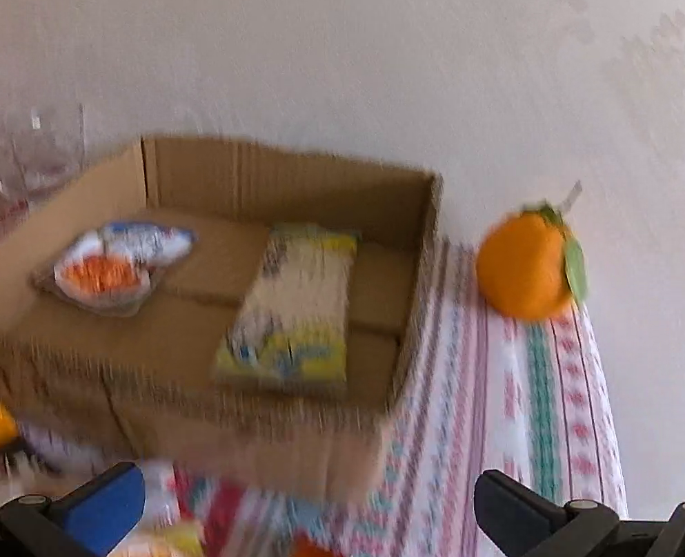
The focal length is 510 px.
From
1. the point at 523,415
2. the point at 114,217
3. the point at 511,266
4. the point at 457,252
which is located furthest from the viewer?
the point at 457,252

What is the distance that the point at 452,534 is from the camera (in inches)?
8.67

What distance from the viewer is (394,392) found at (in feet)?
0.638

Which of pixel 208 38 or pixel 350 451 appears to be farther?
pixel 208 38

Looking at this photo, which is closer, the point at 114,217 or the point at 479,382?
the point at 479,382

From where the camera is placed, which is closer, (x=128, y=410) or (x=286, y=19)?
(x=128, y=410)

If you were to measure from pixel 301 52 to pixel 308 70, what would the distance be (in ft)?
0.052

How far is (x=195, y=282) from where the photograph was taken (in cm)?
33.8

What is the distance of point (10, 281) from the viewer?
0.275m

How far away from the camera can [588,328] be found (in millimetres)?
379

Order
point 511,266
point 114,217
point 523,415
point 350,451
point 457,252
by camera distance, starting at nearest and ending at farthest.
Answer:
point 350,451, point 523,415, point 511,266, point 114,217, point 457,252

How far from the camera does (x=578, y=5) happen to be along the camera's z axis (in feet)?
1.056

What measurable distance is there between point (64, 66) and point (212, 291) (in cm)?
30.8

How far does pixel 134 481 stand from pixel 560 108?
15.33 inches

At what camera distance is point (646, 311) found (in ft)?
1.438

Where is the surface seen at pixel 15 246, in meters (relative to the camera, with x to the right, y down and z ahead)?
(-0.205, -0.027, 0.278)

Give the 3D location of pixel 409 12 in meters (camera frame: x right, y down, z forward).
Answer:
(0.053, -0.206, 0.357)

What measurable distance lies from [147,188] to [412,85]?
9.46 inches

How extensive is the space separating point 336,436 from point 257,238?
9.82 inches

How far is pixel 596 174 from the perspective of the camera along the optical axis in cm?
39.0

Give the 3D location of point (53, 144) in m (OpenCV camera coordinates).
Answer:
(-0.263, -0.133, 0.412)

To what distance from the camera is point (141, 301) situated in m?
0.299

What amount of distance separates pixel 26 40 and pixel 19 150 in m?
0.126
